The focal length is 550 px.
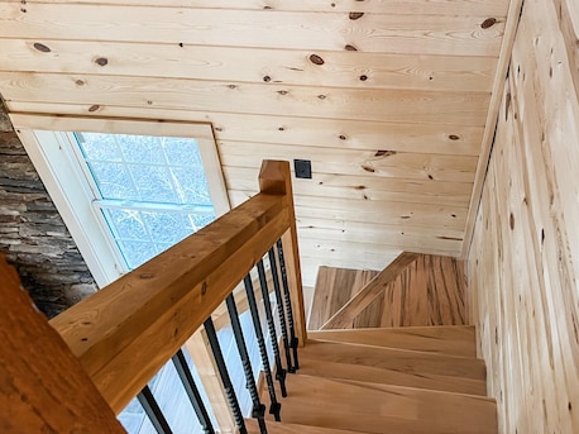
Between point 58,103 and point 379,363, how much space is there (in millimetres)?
2045

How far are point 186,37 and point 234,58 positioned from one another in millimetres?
225

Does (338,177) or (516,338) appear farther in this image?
(338,177)

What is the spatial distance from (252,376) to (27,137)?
2258mm

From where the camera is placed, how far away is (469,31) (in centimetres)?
211

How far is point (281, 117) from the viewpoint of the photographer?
8.76 ft

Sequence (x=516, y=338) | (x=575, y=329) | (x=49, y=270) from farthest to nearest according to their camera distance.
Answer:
(x=49, y=270) → (x=516, y=338) → (x=575, y=329)

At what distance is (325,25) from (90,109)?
1.34 m

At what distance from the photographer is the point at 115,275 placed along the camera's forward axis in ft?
13.3

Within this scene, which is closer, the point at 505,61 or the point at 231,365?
the point at 505,61

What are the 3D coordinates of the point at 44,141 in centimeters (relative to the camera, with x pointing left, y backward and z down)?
(137, -317, -43)

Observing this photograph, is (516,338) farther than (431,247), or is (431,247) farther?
(431,247)

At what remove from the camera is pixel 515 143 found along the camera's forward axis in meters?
1.85

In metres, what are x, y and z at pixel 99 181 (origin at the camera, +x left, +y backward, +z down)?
(1.23, -3.66, -0.23)

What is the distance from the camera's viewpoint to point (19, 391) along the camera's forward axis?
1.46 feet

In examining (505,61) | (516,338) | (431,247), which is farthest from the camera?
(431,247)

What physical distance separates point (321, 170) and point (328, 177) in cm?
7

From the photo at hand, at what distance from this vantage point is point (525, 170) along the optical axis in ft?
5.34

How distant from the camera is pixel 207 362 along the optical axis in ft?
6.49

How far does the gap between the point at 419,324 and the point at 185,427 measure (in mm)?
2332

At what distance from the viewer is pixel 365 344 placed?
99.5 inches

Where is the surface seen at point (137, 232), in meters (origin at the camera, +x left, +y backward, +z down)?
(1.08, -3.99, 0.10)

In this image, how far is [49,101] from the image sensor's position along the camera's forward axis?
288 cm
